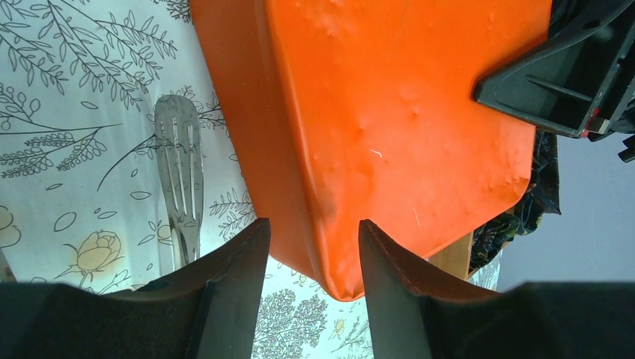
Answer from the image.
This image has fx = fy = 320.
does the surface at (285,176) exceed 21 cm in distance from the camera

no

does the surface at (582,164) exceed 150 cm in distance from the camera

no

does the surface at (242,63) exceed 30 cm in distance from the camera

no

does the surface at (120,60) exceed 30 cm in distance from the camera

no

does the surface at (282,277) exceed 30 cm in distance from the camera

no

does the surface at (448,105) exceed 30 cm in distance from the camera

no

